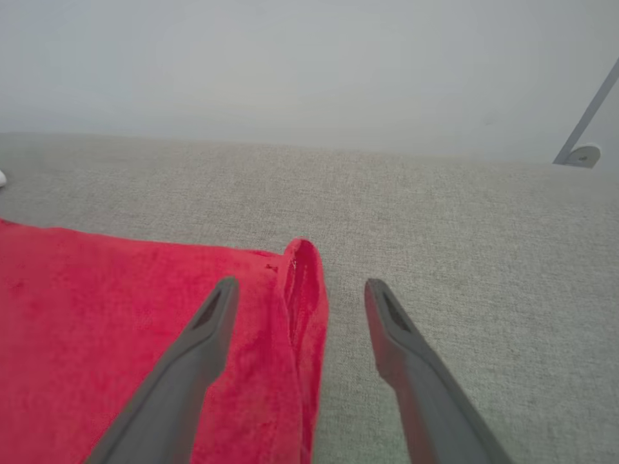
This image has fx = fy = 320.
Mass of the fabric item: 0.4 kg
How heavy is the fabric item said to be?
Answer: The fabric item is said to have a mass of 0.4 kg.
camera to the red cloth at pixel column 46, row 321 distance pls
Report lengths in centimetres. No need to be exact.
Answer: 16
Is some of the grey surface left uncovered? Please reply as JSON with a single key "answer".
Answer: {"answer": "yes"}
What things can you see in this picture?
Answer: I can see a red cloth, a grey surface, a pale backdrop behind it, two dark gripper fingers and a small white object at the left edge.
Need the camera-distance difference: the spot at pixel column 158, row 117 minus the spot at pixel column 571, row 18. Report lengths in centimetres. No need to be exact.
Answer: 13
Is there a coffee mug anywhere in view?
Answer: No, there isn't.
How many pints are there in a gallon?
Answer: Eight pints
